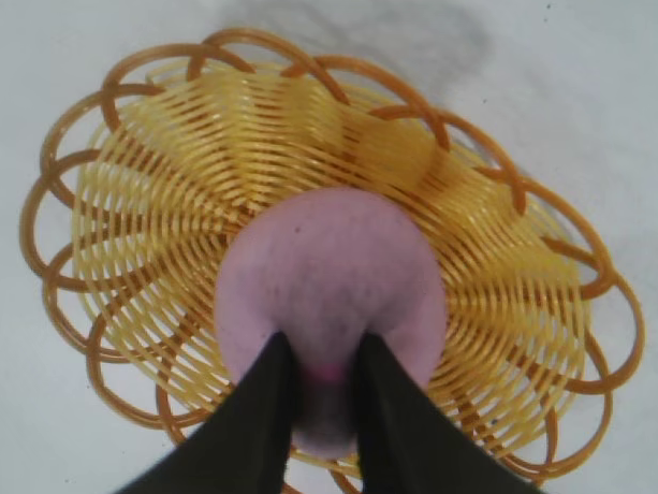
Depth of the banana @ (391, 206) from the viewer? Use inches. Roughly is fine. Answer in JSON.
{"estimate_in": null}

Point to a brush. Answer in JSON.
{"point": null}

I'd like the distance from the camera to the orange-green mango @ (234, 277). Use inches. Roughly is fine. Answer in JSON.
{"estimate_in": null}

what depth is the peach @ (325, 276) at
Use inches. Roughly is fine. Answer in JSON.
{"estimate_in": 5}

